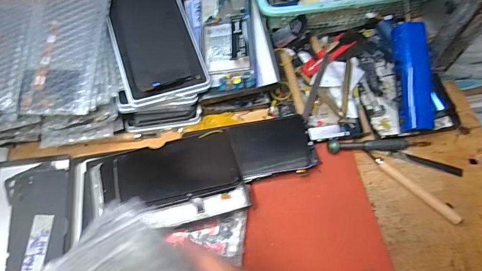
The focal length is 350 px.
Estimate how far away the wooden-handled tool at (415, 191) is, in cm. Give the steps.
Opposite edges: (367, 154), (461, 223)
Actual size parallel to the image plane ~ 13.8 cm
Size in pixels = sqrt((461 - 367)**2 + (223 - 154)**2) = 117 px
Depth = focal length * actual size / size in pixels = 350 * 13.8 / 117 = 41.3 cm
